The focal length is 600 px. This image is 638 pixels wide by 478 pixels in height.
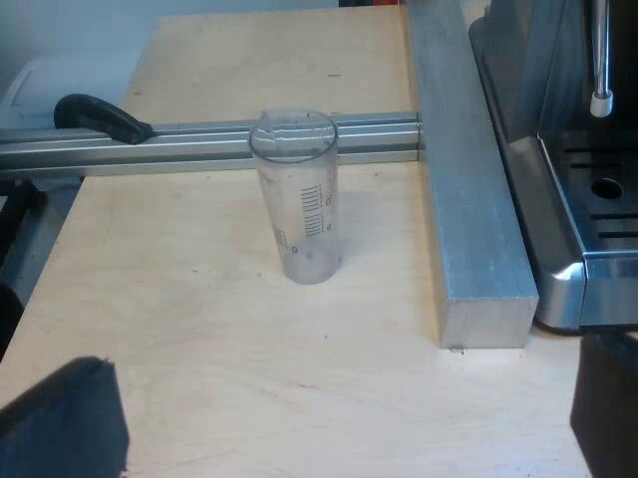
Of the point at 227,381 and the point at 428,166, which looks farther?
the point at 428,166

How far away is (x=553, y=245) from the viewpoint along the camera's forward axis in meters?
0.35

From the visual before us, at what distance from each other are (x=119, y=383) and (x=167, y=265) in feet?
0.32

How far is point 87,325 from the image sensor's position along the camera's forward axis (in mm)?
405

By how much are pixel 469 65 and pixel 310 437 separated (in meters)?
0.33

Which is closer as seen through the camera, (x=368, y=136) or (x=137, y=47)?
(x=368, y=136)

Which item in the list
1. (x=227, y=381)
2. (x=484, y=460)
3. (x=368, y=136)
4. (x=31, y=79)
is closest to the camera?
(x=484, y=460)

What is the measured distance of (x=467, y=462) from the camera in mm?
326

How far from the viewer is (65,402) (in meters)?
0.10

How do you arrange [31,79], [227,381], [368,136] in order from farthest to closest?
[31,79] > [368,136] > [227,381]

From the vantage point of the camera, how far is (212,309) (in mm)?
407

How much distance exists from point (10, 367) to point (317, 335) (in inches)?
7.71

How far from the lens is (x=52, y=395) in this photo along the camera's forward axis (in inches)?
3.88

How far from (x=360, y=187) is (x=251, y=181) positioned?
0.292 ft

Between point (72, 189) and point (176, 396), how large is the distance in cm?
27.6

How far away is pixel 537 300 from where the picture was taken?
1.109ft

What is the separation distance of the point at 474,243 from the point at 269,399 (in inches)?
6.06

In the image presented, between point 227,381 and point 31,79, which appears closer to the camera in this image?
point 227,381

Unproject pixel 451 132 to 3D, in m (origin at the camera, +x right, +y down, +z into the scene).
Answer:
(0.089, -0.088, 0.438)

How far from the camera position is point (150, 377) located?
37.5 centimetres

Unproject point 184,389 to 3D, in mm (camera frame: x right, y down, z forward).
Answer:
(-86, 82, 367)

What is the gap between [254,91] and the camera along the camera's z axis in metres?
0.58

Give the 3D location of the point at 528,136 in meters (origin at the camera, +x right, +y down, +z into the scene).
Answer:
(0.140, -0.081, 0.421)
